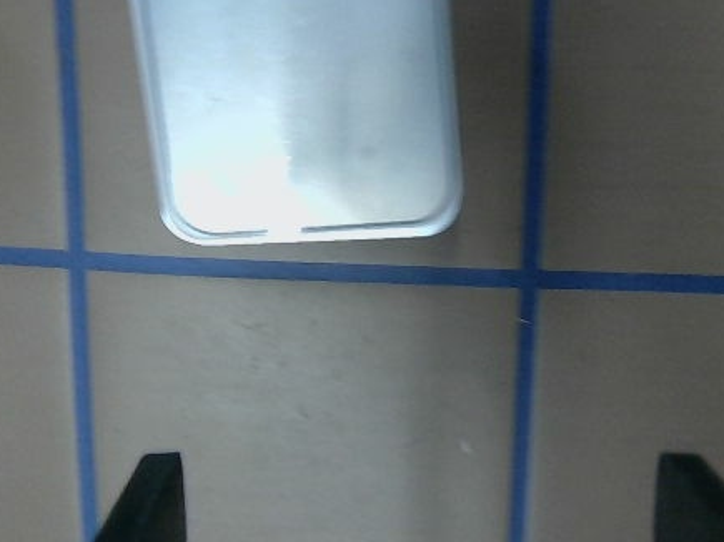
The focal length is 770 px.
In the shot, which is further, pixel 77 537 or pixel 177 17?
pixel 77 537

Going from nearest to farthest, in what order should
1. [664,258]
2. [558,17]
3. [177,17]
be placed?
[177,17] < [558,17] < [664,258]

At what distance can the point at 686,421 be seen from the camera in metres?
0.43

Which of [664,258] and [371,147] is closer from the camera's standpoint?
[371,147]

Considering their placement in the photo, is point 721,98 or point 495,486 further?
point 495,486

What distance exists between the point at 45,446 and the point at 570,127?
32.9 centimetres

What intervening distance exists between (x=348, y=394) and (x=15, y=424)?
182mm

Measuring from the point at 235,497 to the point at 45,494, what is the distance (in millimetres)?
105

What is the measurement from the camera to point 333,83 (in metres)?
0.35

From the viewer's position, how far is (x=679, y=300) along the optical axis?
0.42m

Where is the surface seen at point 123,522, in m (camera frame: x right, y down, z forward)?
(-0.037, 0.040, 0.123)

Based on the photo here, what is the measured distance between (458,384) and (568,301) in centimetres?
7.3

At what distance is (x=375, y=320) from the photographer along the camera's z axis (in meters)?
0.41

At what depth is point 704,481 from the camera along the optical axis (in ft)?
0.45

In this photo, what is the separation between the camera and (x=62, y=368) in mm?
415

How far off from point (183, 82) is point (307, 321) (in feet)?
0.46

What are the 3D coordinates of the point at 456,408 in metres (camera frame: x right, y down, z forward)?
(0.051, 0.074, 0.425)

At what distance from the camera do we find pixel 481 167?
39.9 cm

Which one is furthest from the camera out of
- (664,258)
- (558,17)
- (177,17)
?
(664,258)

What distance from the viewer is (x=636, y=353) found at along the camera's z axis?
0.42 meters

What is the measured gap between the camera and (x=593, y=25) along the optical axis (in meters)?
0.39

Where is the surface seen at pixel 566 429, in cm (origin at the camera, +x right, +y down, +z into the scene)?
(11.1, 8.6, 42.9)

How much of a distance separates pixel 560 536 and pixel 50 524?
28.3 centimetres
